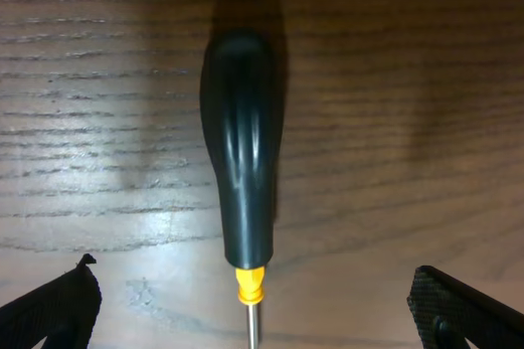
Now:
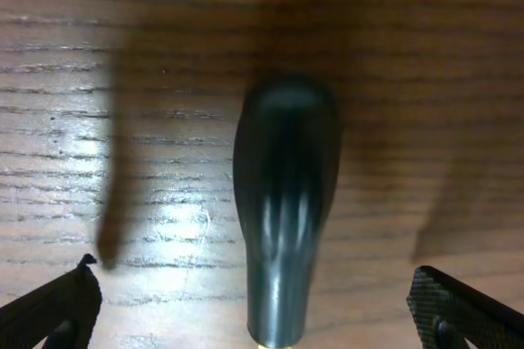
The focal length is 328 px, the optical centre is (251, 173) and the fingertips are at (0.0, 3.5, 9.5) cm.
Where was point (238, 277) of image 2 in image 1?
[215, 217]
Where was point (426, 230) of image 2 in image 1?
[368, 164]
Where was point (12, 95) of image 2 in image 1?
[16, 62]
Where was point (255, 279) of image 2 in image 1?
[225, 204]
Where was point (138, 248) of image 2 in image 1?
[127, 196]
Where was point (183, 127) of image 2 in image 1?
[159, 83]
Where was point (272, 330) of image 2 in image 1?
[244, 252]
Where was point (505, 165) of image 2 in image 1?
[422, 103]
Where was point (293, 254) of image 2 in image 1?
[252, 173]
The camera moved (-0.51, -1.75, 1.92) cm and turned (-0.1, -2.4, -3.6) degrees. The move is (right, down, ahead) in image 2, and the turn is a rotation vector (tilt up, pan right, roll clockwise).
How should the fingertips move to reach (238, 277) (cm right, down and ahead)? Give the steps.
Match in image 1: (215, 217)
Lens distortion: small
Corrected for the turn = (215, 217) rotated by (0.1, 2.4, 3.6) degrees = (226, 214)
Parallax in y = 214 - 277 = -63 px
Pixels from centre = 214 - 173 = 41 px
Depth = (focal length * move down - pixels from centre * move ahead) / parallax = (328 * (-1.75) - 41 * 1.92) / (-63) = (-574 - 78.72) / (-63) = -652.72 / (-63) = 10.4 cm
Right of the camera = (x - centre x) * depth / focal length = (238 - 251) * 10.4 / 328 = -0.4 cm
Down from the camera = (y - centre y) * depth / focal length = (277 - 173) * 10.4 / 328 = 3.3 cm
From the fingertips = (right, down, depth) - fingertips = (-0.4, 3.3, 10.4) - (0.0, 3.5, 9.5) = (-0.4, -0.2, 0.9) cm
Would closing now pinch that exact spot? maybe
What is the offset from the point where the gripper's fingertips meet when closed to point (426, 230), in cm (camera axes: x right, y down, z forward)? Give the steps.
Match in image 1: (368, 164)
Lens distortion: small
Corrected for the turn = (368, 164) rotated by (0.1, 2.4, 3.6) degrees = (384, 171)
Parallax in y = 171 - 230 = -59 px
Pixels from centre = 171 - 173 = -2 px
Depth = (focal length * move down - pixels from centre * move ahead) / parallax = (328 * (-1.75) - (-2) * 1.92) / (-59) = (-574 - (-3.84)) / (-59) = -570.16 / (-59) = 9.7 cm
Right of the camera = (x - centre x) * depth / focal length = (426 - 251) * 9.7 / 328 = 5.2 cm
Down from the camera = (y - centre y) * depth / focal length = (230 - 173) * 9.7 / 328 = 1.7 cm
From the fingertips = (right, down, depth) - fingertips = (5.2, 1.7, 9.7) - (0.0, 3.5, 9.5) = (5.2, -1.8, 0.2) cm
Would closing now pinch that exact spot? no
